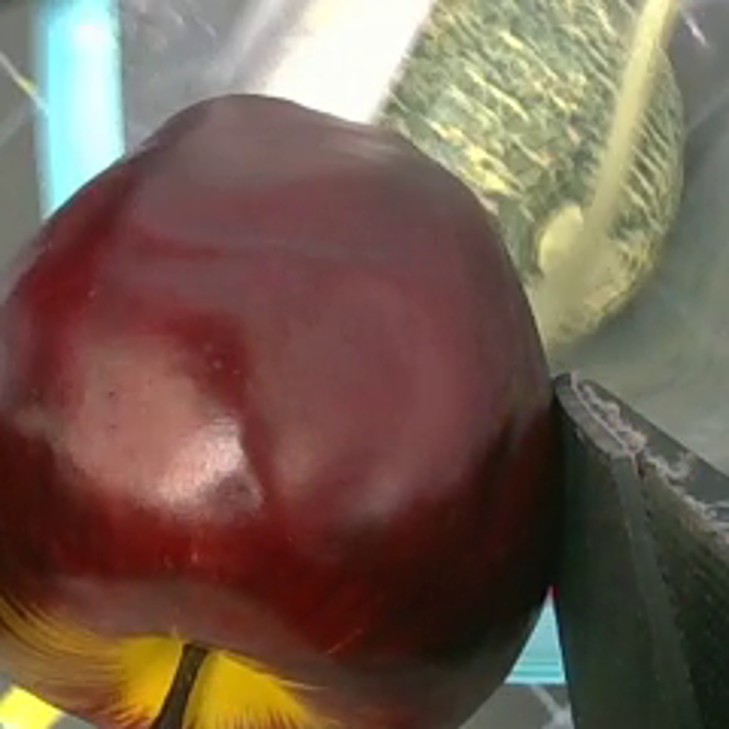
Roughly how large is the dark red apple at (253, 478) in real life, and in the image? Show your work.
Actual size ~ 7.2 cm
Edge pixels: (87, 721), (457, 183)
Size in pixels = sqrt((457 - 87)**2 + (721 - 183)**2) = 653 px
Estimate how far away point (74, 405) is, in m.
0.113
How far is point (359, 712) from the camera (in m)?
0.118
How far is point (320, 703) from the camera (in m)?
0.117
